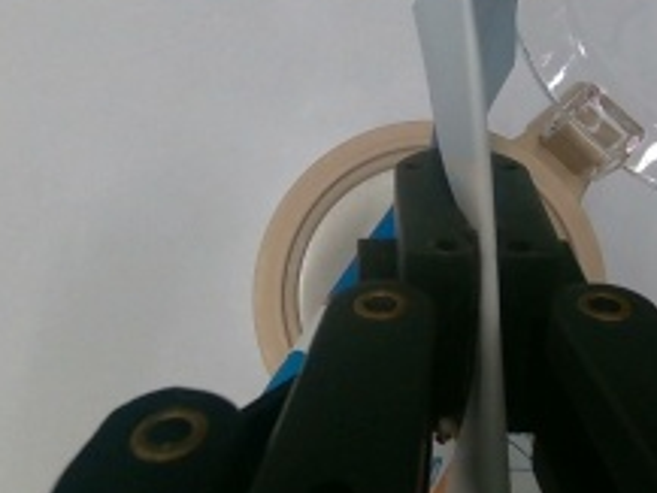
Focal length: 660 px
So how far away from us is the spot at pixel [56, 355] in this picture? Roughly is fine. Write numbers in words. Twenty-four centimetres.
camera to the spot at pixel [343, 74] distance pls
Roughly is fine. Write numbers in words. Twenty-four centimetres.
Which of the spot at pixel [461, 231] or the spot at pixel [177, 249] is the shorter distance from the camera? The spot at pixel [461, 231].
